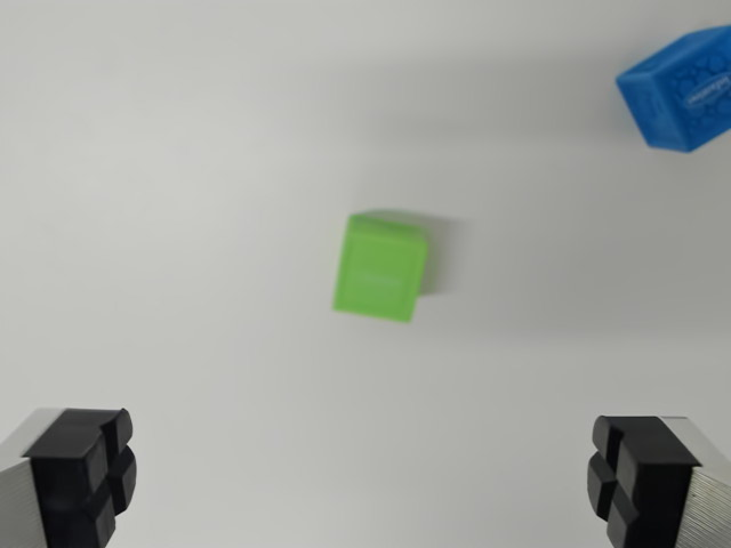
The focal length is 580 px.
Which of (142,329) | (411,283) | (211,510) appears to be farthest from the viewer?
(211,510)

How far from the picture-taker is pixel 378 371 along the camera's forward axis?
448 millimetres

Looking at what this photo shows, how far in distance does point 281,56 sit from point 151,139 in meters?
0.107

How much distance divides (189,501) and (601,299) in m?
0.368

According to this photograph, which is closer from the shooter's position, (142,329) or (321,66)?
(321,66)

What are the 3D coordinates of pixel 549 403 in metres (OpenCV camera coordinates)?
(0.137, 0.100, 0.454)

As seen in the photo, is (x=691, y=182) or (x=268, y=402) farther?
(x=268, y=402)

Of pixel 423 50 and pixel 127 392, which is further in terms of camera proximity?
pixel 127 392

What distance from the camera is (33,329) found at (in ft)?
1.447

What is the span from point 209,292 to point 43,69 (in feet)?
0.607

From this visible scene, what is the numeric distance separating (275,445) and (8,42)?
34.4 cm

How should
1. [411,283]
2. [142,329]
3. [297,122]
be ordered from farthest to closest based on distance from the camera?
[142,329] → [297,122] → [411,283]

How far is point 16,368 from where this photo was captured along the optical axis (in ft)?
1.476

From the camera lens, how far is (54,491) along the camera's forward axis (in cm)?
9.5

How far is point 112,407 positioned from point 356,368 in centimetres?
19.6

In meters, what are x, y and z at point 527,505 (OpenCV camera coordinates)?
(0.126, 0.190, 0.480)

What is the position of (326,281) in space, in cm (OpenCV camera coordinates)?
(-3.6, 0.4, 42.9)

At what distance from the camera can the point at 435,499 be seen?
48.0 cm

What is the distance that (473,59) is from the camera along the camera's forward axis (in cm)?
38.4

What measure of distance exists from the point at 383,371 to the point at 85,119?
27.8 centimetres

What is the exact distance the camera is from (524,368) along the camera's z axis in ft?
1.462

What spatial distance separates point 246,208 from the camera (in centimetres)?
41.4

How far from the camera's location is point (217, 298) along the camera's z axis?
1.421 feet
